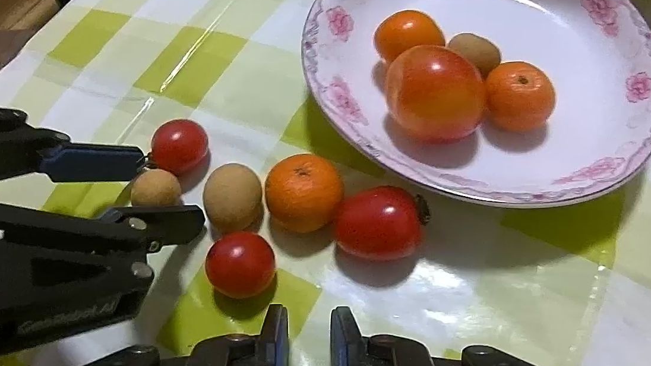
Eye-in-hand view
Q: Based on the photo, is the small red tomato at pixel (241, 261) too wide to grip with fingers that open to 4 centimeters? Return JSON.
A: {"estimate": false}
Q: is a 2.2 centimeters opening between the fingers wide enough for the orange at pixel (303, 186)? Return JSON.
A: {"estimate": false}
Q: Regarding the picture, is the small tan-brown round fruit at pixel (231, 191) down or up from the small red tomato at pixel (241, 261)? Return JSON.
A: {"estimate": "up"}
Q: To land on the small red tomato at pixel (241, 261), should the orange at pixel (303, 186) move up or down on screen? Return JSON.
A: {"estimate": "down"}
